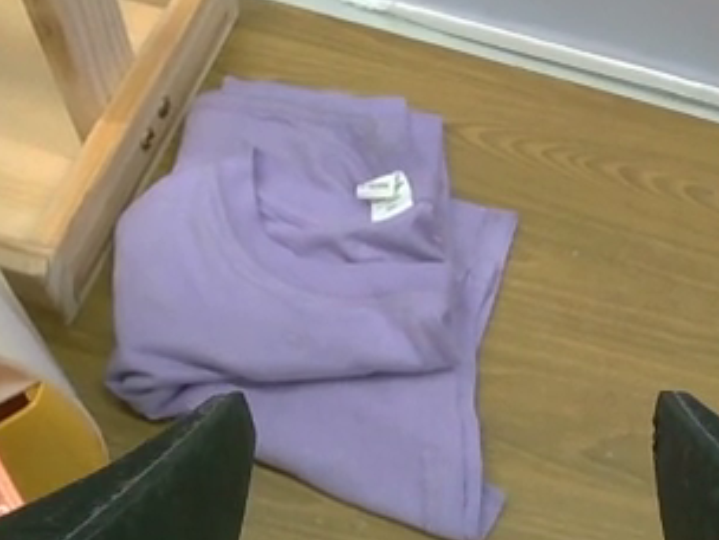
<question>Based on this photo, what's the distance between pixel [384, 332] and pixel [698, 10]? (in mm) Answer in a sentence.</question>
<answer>The distance is about 291 millimetres.</answer>
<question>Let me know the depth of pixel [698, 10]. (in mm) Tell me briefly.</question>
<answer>Somewhere near 555 millimetres.</answer>
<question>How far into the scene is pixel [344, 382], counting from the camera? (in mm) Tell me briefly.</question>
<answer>Maybe 461 millimetres.</answer>
